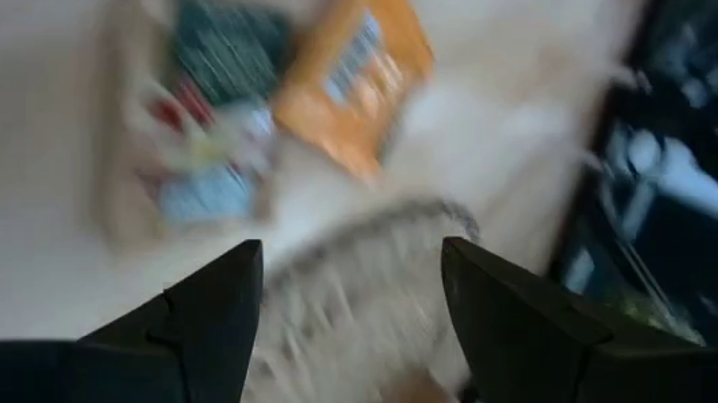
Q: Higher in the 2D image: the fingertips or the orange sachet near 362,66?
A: The orange sachet near 362,66 is higher in the 2D image.
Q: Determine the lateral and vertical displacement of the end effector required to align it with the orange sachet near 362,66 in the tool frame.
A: The move is 0.7 cm to the right and 4.1 cm up.
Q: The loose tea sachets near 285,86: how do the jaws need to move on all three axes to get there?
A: 2.0 cm to the left, 3.7 cm up and 4.6 cm forward.
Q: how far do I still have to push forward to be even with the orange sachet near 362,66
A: 7.1 cm along the approach axis.
